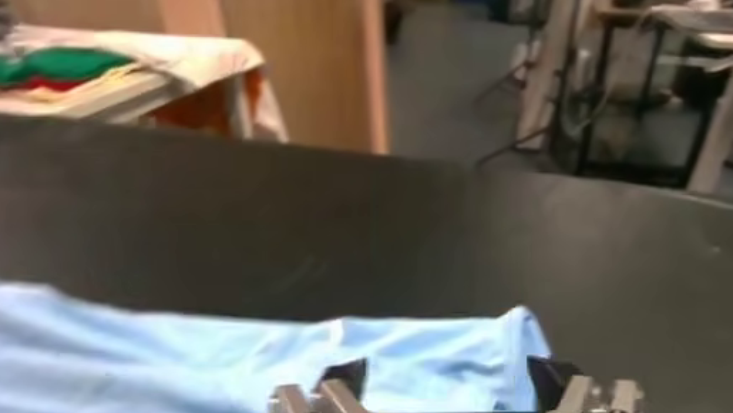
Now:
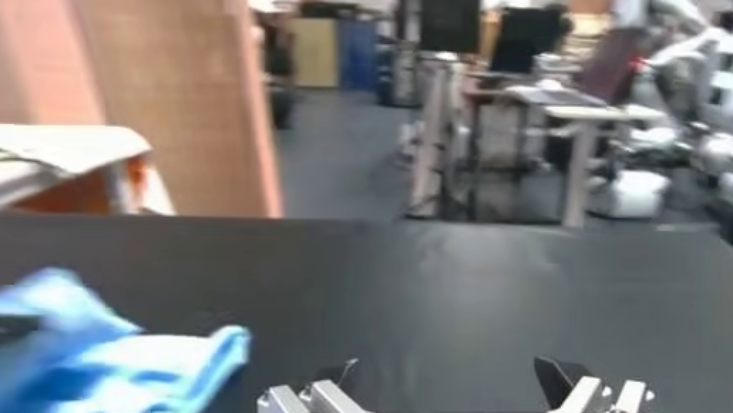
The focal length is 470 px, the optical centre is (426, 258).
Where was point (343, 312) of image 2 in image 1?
[466, 279]
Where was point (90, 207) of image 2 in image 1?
[212, 122]
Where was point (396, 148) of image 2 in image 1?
[507, 72]
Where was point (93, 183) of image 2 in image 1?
[214, 96]
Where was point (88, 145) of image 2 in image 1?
[210, 57]
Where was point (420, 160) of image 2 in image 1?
[531, 86]
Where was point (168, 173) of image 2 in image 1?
[281, 89]
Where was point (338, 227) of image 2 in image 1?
[459, 171]
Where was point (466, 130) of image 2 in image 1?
[588, 54]
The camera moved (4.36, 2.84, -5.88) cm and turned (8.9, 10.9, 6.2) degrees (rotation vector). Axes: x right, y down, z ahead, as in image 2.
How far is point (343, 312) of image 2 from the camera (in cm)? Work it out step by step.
Same point in image 1: (466, 279)
Lens distortion: small
Without the rotation = (466, 279) rotated by (-8.9, -10.9, -6.2) degrees = (382, 354)
Disparity in y = 354 - 312 = 42 px
Pixels from centre = 354 - 258 = 96 px
Depth = (focal length · move down - pixels from centre · move ahead) / disparity = (470 · 2.84 - 96 · (-5.88)) / 42 = (1334.8 - (-564.48)) / 42 = 1899.28 / 42 = 45.2 cm
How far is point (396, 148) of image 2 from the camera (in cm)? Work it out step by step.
Same point in image 1: (507, 72)
Lens distortion: small
Without the rotation = (507, 72) rotated by (-8.9, -10.9, -6.2) degrees = (400, 151)
Disparity in x = 400 - 396 = 4 px, too small to triangulate
Depth by eye ≈ 419.2 cm
